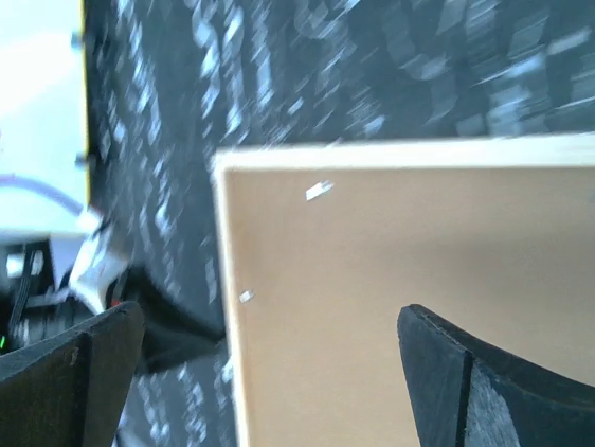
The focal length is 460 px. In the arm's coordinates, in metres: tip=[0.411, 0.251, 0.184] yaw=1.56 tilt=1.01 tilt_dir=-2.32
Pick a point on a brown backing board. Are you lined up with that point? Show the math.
Brown backing board: pixel (467, 228)
Where the gripper would land, going straight down: (501, 237)
Offset right in the image: about -0.020 m
Offset up in the image: about 0.003 m
Image right, in the arm's axes = (cos(yaw), sin(yaw)) = (cos(1.56), sin(1.56)) = (0.011, 1.000)
Image up, in the arm's axes = (-sin(yaw), cos(yaw)) = (-1.000, 0.011)
Move = offset right * image right + offset up * image up = -0.020 * (0.011, 1.000) + 0.003 * (-1.000, 0.011) = (-0.003, -0.020) m
Goal = tip + move = (0.411, 0.251) + (-0.003, -0.020) = (0.408, 0.231) m
Distance to move = sqrt((-0.003)^2 + (-0.020)^2) = 0.02022 m
Lined up (within 0.02 m)? 0.02022 >= 0.02, so no
